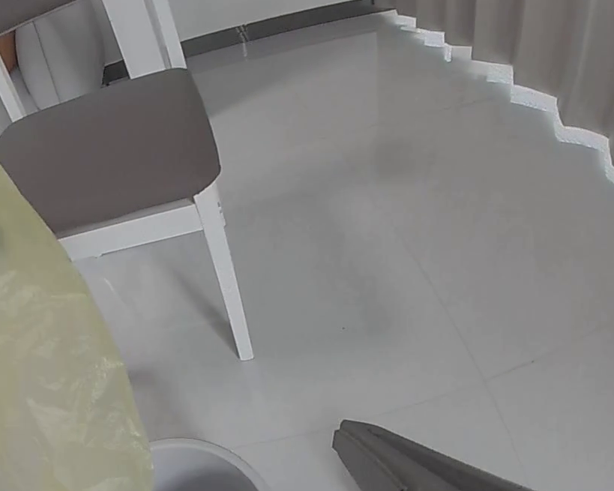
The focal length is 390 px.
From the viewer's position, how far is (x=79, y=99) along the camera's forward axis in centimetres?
57.5

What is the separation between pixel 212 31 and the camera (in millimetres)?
1716

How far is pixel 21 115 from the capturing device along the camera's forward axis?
0.572 m

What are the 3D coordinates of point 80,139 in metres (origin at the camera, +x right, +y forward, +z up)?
(-0.307, 0.467, 0.153)

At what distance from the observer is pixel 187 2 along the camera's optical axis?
158.6 centimetres

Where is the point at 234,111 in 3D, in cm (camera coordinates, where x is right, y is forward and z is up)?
(-24.0, 134.8, 48.2)

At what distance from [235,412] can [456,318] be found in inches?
17.66

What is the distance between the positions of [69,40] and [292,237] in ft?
3.026

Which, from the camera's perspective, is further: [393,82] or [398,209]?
[393,82]

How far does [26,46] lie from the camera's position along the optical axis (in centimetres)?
84.0

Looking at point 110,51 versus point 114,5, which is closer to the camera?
point 114,5

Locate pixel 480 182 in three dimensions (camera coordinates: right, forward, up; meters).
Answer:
(0.455, 1.030, 0.155)

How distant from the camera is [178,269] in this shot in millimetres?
864

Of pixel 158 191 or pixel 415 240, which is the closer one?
pixel 158 191

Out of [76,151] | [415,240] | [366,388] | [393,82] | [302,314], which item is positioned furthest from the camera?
[393,82]

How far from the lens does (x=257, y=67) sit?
5.247ft

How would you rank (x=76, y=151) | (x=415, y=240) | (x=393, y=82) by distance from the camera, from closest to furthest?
(x=76, y=151) → (x=415, y=240) → (x=393, y=82)

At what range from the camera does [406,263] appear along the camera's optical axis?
0.863 m

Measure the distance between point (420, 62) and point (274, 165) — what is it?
2.802 ft

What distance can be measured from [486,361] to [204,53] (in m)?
1.771

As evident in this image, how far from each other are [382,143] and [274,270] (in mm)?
545

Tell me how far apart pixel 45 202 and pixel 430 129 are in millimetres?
1112

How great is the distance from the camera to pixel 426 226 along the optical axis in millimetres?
931
